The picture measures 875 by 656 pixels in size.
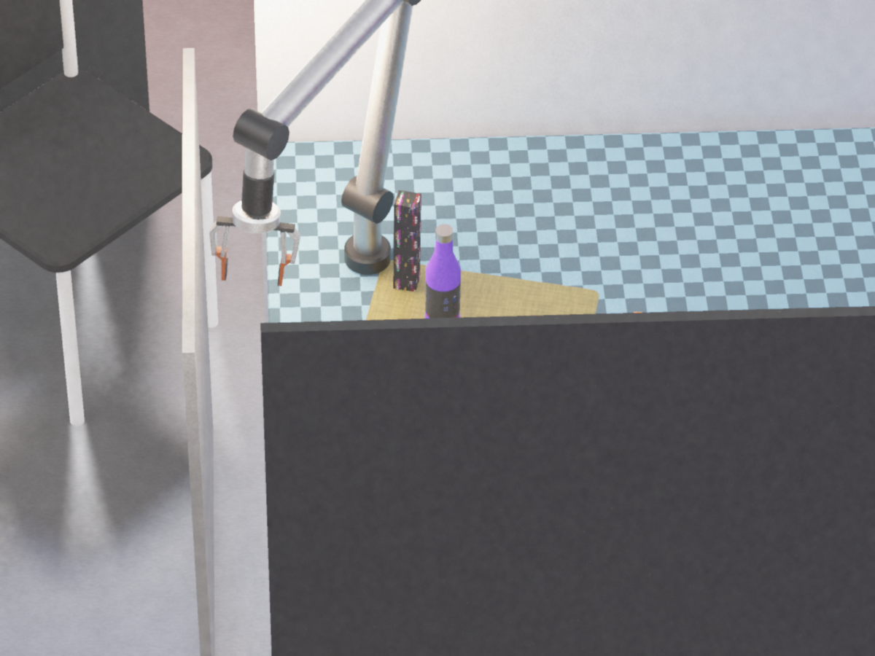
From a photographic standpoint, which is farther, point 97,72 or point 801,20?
point 97,72

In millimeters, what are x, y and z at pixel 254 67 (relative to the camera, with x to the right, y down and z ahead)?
(-413, -587, 7232)

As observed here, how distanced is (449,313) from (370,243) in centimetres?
21.6

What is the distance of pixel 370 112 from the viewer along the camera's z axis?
5.47 metres

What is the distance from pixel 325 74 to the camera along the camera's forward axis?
5.24m

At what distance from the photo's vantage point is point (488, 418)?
497.3 centimetres

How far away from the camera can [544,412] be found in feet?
16.30

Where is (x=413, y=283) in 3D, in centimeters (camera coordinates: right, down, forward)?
(-4.3, -7.9, 562.4)

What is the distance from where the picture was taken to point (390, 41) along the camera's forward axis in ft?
17.65

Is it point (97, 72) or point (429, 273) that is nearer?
point (429, 273)

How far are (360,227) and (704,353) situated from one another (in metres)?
0.92

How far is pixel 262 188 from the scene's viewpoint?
206.11 inches

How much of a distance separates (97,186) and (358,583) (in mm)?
1360

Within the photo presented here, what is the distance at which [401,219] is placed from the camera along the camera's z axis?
5520 mm

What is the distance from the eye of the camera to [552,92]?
19.315 feet

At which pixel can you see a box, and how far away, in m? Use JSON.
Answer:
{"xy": [407, 240], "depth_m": 5.553}

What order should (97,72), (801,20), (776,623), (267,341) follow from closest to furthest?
(267,341) → (776,623) → (801,20) → (97,72)

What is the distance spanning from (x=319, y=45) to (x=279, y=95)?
0.57m
